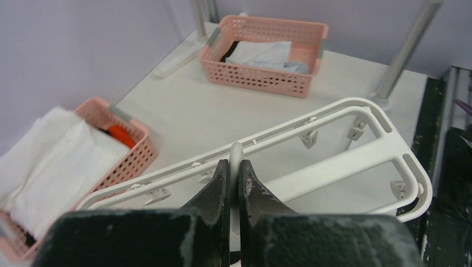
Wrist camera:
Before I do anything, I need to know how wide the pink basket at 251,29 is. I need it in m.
0.297 m
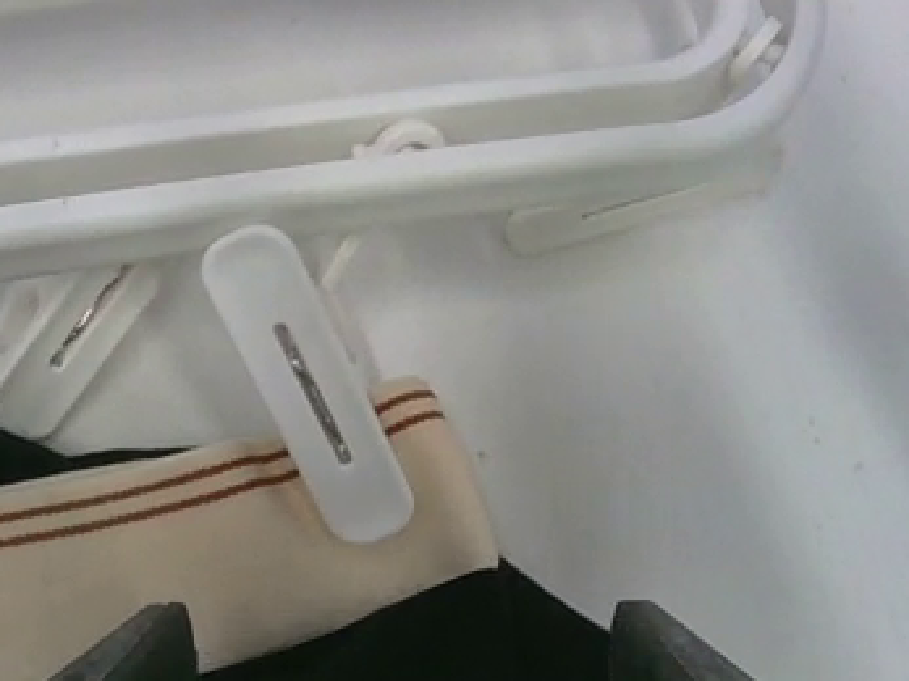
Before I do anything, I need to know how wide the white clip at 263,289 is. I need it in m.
0.014 m
